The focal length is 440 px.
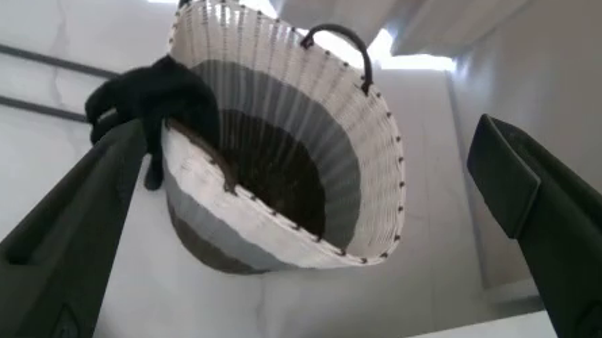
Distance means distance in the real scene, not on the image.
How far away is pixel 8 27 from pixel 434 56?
128.7 centimetres

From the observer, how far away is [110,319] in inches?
35.46

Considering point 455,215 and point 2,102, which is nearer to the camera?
point 2,102

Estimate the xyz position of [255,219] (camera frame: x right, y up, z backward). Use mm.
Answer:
(-69, -74, -652)

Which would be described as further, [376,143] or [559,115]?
[559,115]

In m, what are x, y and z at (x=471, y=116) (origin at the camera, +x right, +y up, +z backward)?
(0.531, 0.165, -1.392)

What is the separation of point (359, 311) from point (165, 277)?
0.47 meters

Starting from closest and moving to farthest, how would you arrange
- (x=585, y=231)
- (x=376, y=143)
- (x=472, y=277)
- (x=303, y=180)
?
(x=585, y=231)
(x=376, y=143)
(x=303, y=180)
(x=472, y=277)

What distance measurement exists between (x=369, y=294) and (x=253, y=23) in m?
0.72

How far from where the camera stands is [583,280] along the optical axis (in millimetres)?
134

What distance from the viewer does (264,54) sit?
32.65 inches

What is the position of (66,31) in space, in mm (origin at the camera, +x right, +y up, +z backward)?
(-634, 372, -1124)

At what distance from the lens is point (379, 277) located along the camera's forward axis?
1145 mm

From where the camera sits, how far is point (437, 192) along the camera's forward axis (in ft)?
4.29

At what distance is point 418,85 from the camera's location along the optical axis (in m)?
1.44

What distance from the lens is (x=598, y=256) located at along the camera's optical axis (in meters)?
0.13

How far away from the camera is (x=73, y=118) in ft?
3.41

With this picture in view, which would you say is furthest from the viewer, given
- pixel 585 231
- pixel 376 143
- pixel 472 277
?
pixel 472 277

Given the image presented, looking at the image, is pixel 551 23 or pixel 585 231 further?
pixel 551 23

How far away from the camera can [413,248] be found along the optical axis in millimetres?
1213

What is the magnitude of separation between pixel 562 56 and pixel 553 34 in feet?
0.24

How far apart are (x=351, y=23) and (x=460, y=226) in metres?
0.69

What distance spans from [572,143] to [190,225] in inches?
35.88
